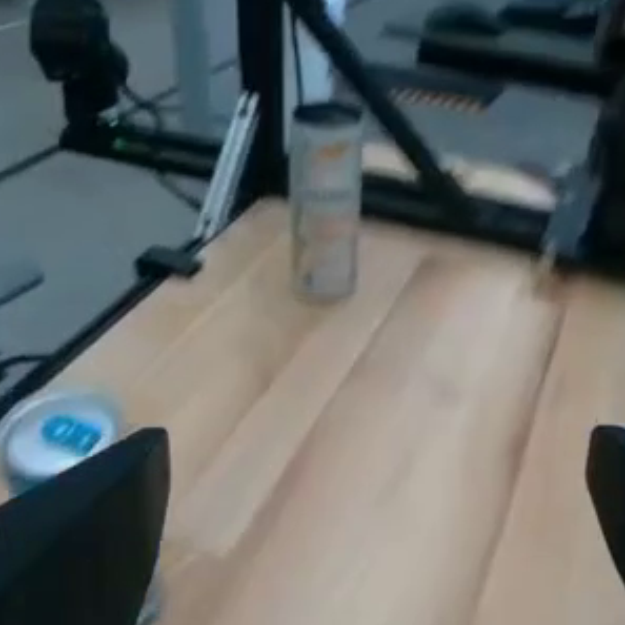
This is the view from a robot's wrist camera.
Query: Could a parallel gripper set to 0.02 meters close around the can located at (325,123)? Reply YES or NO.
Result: NO
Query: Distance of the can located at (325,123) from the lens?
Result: about 50.0 centimeters
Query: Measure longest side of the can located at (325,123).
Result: about 16.0 centimeters
